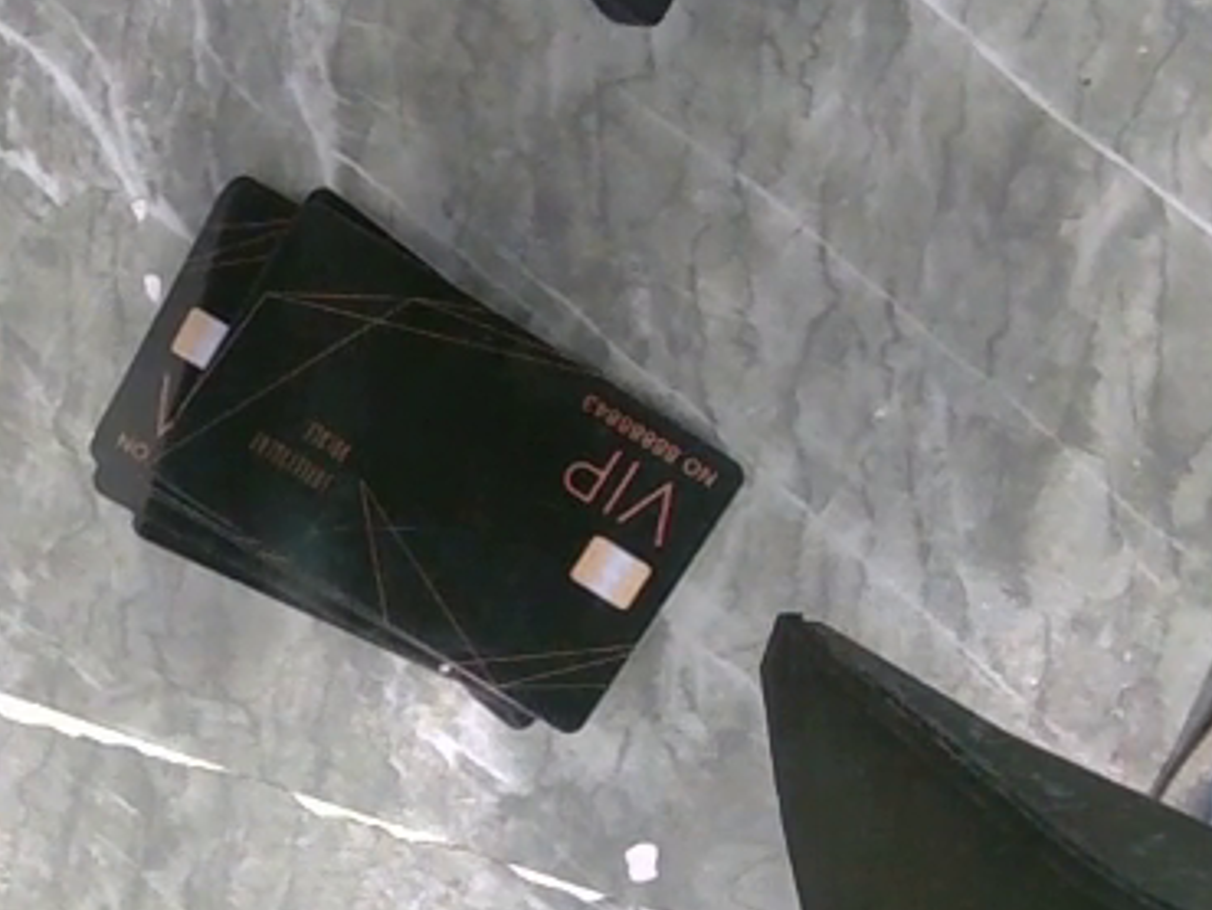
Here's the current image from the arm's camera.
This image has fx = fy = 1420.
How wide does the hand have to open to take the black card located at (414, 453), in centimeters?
Looks like 5 centimeters.
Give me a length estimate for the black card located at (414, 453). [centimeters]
That's around 8 centimeters.
